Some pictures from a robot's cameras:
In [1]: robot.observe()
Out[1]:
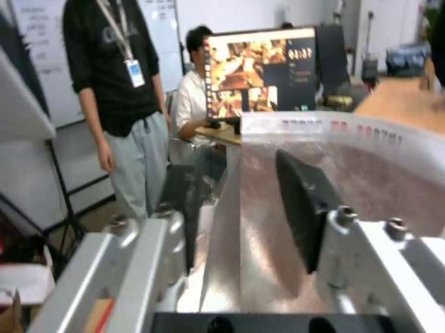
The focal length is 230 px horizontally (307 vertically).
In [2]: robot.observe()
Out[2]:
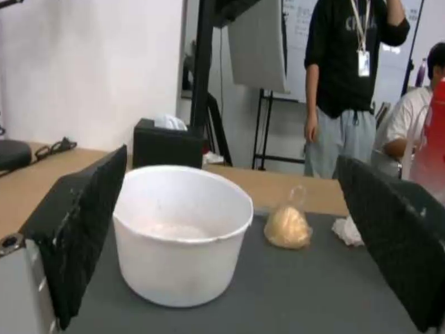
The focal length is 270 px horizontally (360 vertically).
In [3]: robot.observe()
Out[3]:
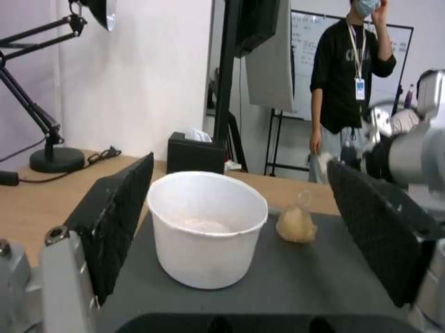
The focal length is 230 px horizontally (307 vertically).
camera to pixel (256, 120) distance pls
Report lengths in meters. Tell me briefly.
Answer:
Approximately 3.09 m.
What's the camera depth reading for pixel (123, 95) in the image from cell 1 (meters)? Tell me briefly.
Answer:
About 1.40 m from the camera.
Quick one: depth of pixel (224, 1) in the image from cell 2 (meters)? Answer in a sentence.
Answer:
I'd say 0.91 m.
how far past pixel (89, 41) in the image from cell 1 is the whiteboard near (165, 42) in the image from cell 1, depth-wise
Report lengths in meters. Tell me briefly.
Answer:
1.59 m.
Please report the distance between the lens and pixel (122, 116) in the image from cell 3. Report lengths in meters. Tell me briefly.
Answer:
Roughly 0.86 m.
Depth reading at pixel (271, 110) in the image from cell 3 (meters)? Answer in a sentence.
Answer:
The camera is 2.99 m from pixel (271, 110) in the image from cell 3.
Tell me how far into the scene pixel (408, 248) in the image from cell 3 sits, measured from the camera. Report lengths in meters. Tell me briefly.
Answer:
0.08 m.
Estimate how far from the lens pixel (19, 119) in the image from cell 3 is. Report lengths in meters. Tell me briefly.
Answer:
Roughly 0.82 m.
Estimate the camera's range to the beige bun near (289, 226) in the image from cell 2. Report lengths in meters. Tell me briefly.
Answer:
Approximately 0.53 m.
